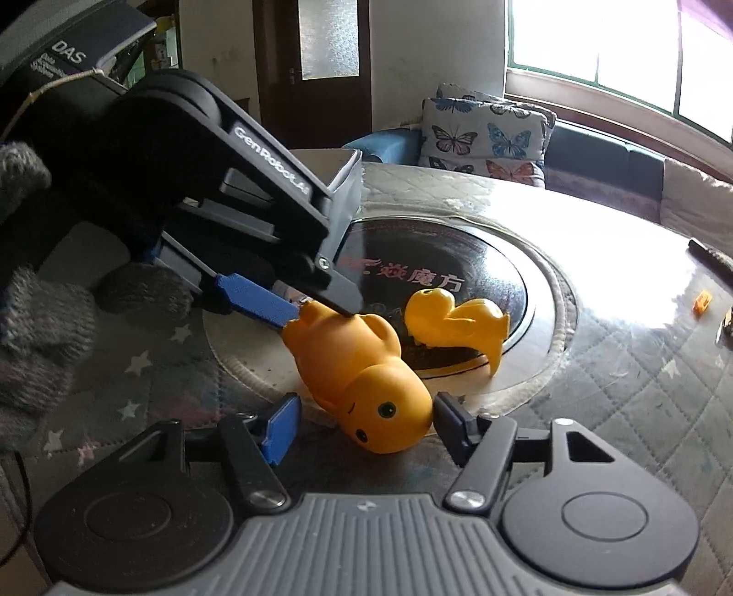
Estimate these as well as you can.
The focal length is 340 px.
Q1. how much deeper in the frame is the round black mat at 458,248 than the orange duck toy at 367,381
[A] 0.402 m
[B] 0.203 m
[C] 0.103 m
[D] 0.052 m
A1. B

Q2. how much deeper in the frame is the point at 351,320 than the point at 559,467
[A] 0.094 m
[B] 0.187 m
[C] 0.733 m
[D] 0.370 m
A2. A

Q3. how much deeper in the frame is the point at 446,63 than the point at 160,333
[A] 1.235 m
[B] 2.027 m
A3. A

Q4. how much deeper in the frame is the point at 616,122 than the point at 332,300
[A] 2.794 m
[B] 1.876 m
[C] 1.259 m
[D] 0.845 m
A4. C

